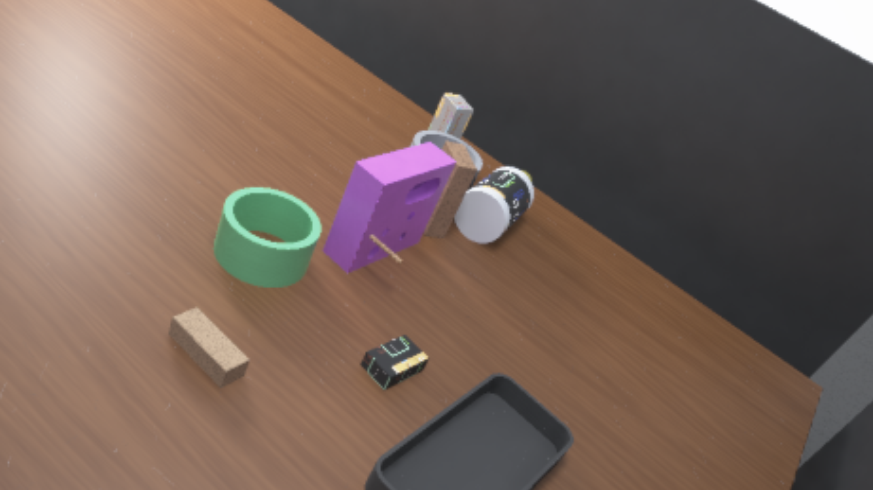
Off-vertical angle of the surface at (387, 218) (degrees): 0°
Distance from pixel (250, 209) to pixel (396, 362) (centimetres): 22 cm
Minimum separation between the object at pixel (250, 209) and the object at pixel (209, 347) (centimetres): 8 cm
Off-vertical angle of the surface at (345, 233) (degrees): 0°
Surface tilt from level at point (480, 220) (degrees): 90°
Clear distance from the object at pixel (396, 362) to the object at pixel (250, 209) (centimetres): 11 cm
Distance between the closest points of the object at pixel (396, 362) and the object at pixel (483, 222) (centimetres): 23 cm
